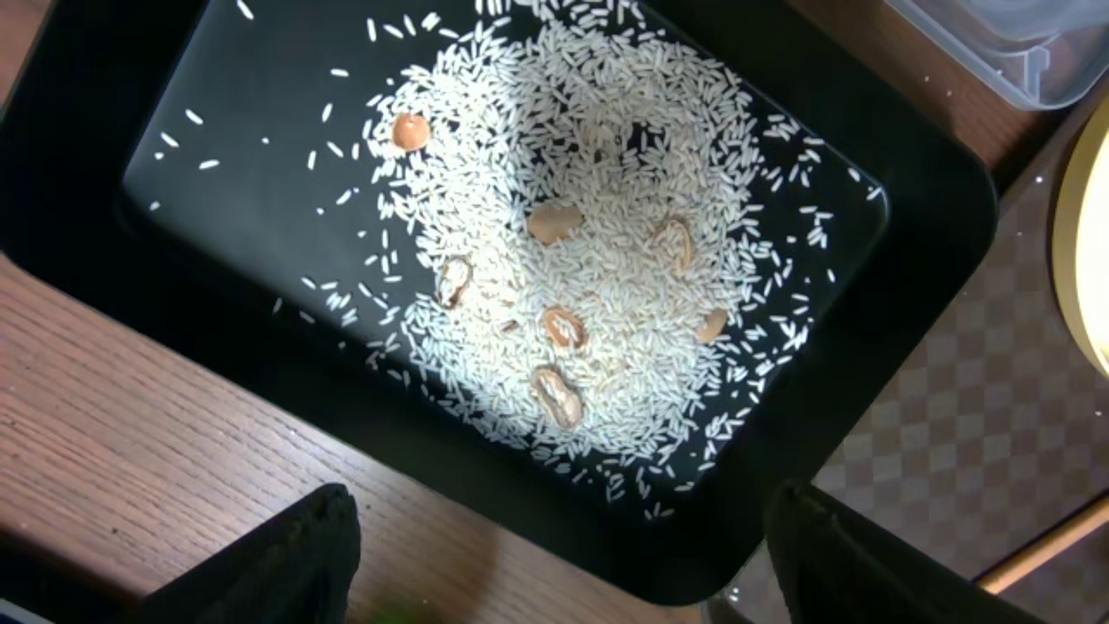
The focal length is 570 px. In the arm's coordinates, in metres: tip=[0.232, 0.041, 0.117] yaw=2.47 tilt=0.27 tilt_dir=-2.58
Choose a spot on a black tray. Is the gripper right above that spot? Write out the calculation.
Black tray: at (207, 104)
Spot straight below the gripper: (528, 336)
Error right in the image: about -0.110 m
Error up in the image: about 0.082 m
Image right, in the arm's axes = (cos(yaw), sin(yaw)) = (cos(2.47), sin(2.47)) = (-0.783, 0.622)
Image up, in the arm's axes = (-sin(yaw), cos(yaw)) = (-0.622, -0.783)
Move = error right * image right + error up * image up = -0.110 * (-0.783, 0.622) + 0.082 * (-0.622, -0.783) = (0.035, -0.133) m
Goal = tip + move = (0.232, 0.041) + (0.035, -0.133) = (0.267, -0.092) m
Distance to move = sqrt(0.035^2 + (-0.133)^2) = 0.138 m
Lined up (within 0.02 m)? 0.138 >= 0.02, so no
